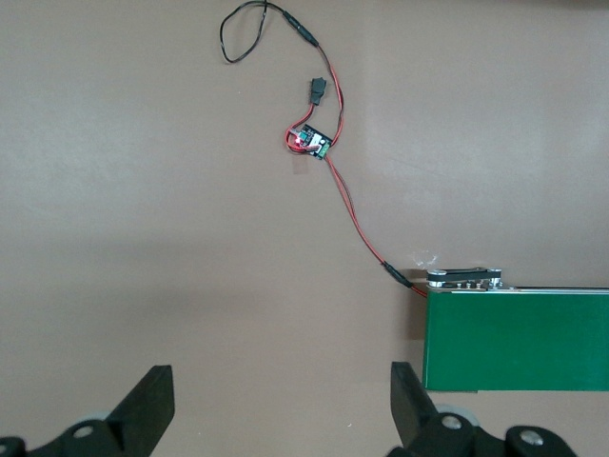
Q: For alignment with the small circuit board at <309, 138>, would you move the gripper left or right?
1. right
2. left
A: 1. right
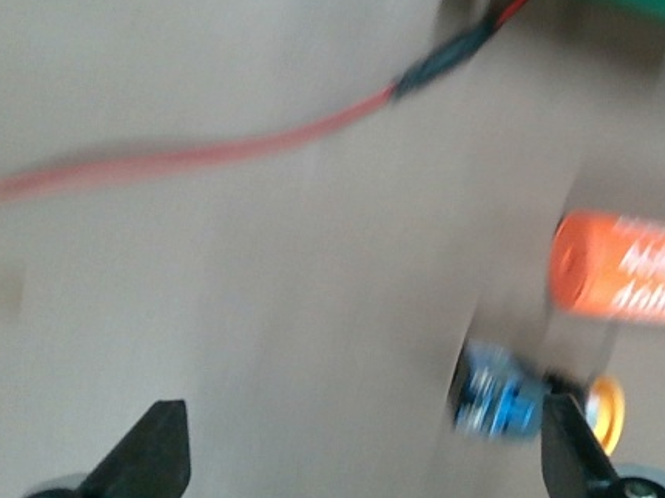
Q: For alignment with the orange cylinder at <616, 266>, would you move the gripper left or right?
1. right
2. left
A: 1. right
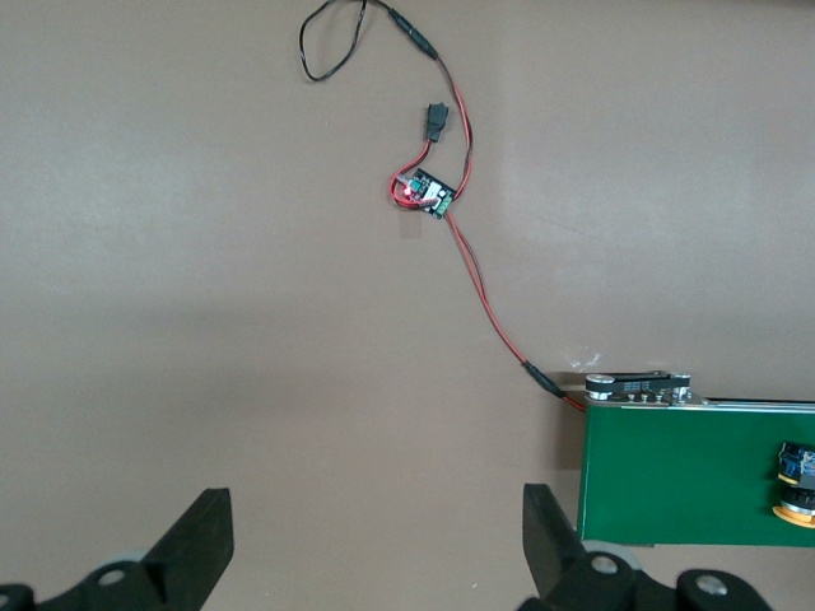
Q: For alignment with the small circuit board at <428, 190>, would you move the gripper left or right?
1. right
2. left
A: 1. right
